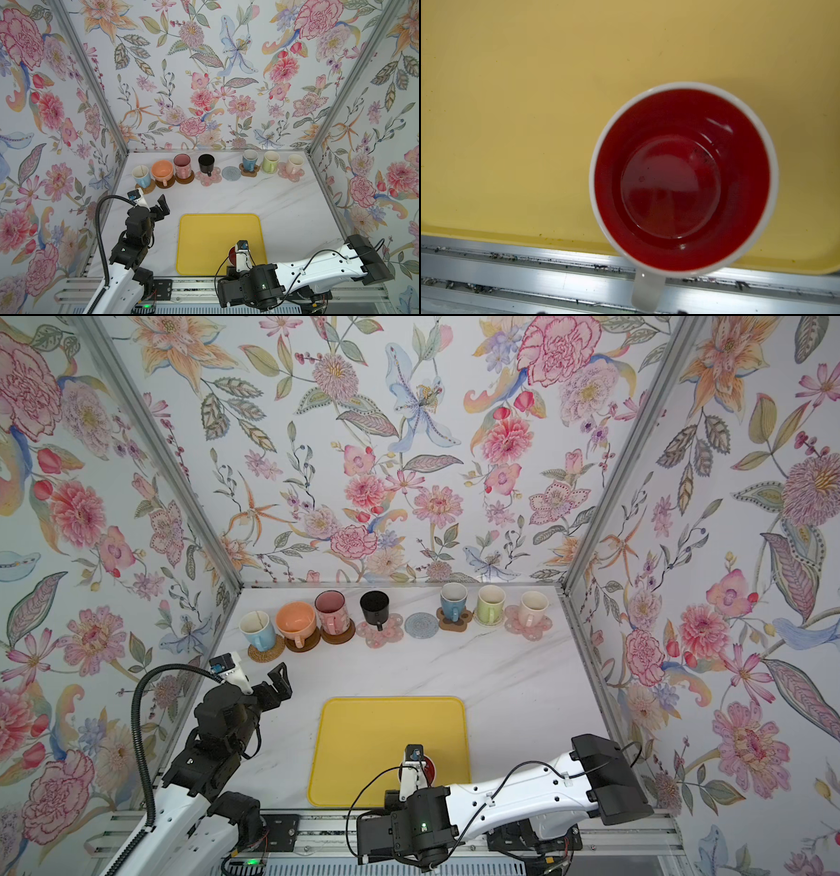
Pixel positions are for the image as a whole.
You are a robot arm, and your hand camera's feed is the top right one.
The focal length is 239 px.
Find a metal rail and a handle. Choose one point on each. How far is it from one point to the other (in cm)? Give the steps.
Metal rail: pixel (757, 283), depth ≈ 18.0 cm
Handle: pixel (647, 290), depth ≈ 12.6 cm
Difference across the image ≈ 9.3 cm
Depth difference = 18.0 - 12.6 = 5.4 cm
Straight-line distance = √(difference across the image² + depth difference²) = √(9.3² + 5.4²) = 10.8 cm
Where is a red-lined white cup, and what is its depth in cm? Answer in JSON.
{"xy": [683, 180], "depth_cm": 17.9}
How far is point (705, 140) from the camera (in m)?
0.174
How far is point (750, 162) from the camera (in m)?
0.120
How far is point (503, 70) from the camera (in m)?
0.221
